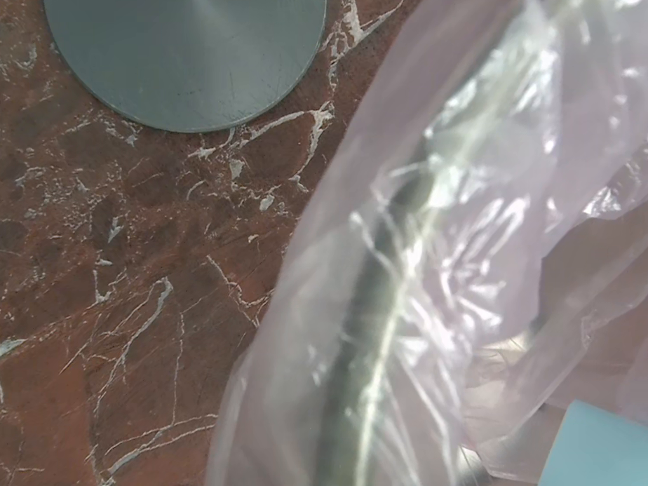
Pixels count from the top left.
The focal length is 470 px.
**Question:** What's the camera's distance to the point at (16, 135), in mm? Write numbers in words.
**Answer:** Three hundred seven millimetres.

**Question:** Checking: how far is the point at (339, 78) from my camera right now, in mm? Write numbers in words.
**Answer:** Three hundred fifty-five millimetres.

**Question:** Judging from the image, how far is the point at (192, 17) from the point at (308, 83), in mm? Write numbers in words.
**Answer:** Ninety-three millimetres.

**Question:** What's the depth of the point at (67, 125) in this frame, in mm? Write numbers in words.
**Answer:** Three hundred fourteen millimetres.

